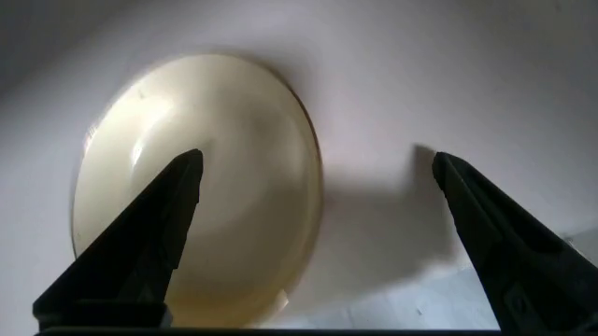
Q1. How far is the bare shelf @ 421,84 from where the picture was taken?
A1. Roughly 14.5 centimeters.

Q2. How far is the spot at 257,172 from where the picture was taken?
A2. Roughly 16.5 centimeters.

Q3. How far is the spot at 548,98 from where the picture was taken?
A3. Roughly 12.5 centimeters.

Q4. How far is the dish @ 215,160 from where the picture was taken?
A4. Roughly 16.8 centimeters.

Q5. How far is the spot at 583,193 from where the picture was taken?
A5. Roughly 11.8 centimeters.

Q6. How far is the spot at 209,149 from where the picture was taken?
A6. Roughly 17.0 centimeters.

